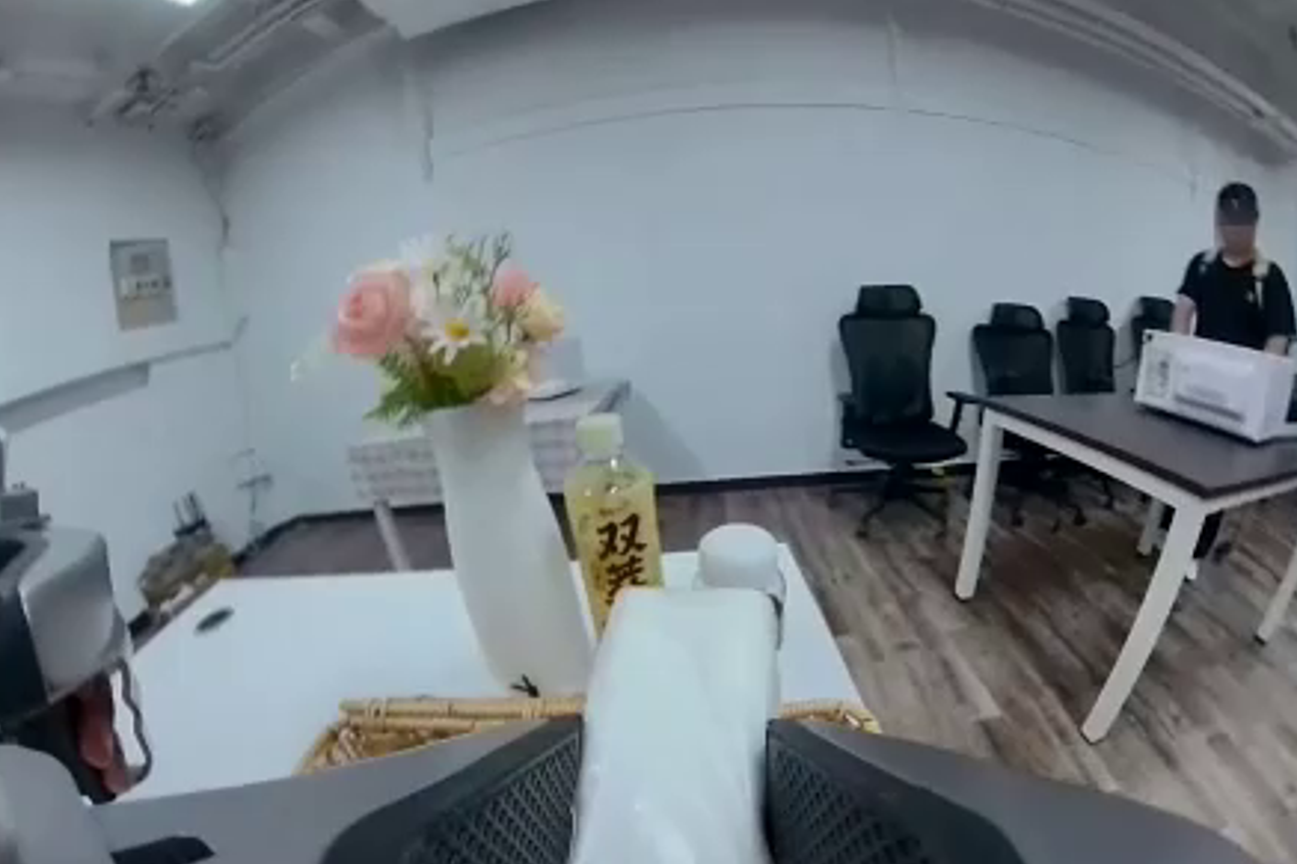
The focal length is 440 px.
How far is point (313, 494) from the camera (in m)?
2.55
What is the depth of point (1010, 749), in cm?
88.7
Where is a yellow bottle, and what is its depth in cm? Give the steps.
Position in the image: (612, 527)
Edge pixels: (572, 525), (657, 510)
Size in pixels = sqrt((657 - 572)**2 + (525 - 510)**2) = 86 px
Physical size ~ 5.7 cm
Distance = focal length * physical size / size in pixels = 440 * 5.7 / 86 = 29.2 cm
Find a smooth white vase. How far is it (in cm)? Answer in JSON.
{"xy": [500, 544], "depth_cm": 29.9}
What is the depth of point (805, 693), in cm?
32.6
